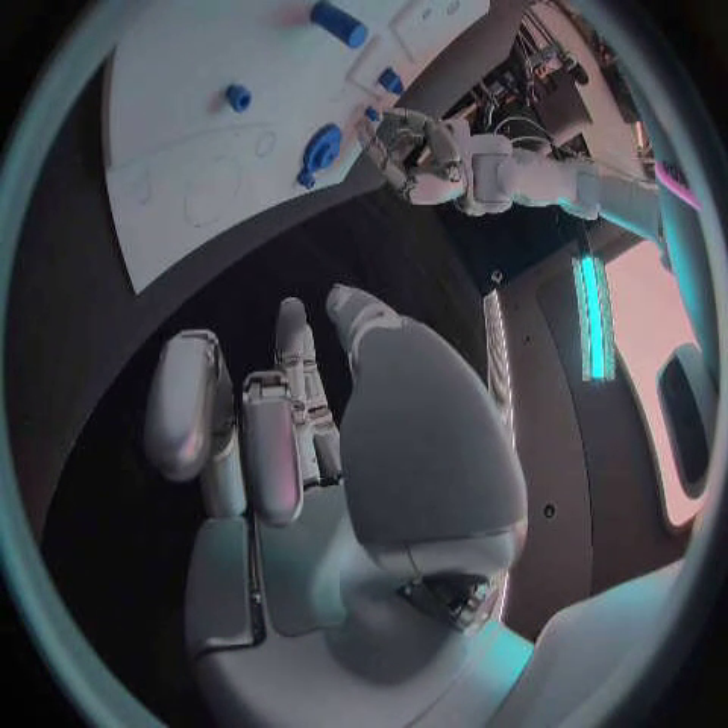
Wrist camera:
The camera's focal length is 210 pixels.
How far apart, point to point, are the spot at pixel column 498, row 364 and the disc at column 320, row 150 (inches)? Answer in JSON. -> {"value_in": 93.5}
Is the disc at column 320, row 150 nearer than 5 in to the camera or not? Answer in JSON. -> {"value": false}
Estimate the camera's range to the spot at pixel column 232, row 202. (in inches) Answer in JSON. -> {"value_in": 6.6}
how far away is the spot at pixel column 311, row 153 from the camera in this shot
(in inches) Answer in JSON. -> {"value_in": 7.9}
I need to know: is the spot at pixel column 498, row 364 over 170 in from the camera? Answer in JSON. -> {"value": false}
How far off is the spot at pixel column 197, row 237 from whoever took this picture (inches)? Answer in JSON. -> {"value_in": 6.1}
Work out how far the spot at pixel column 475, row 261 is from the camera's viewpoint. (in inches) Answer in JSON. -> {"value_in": 99.5}
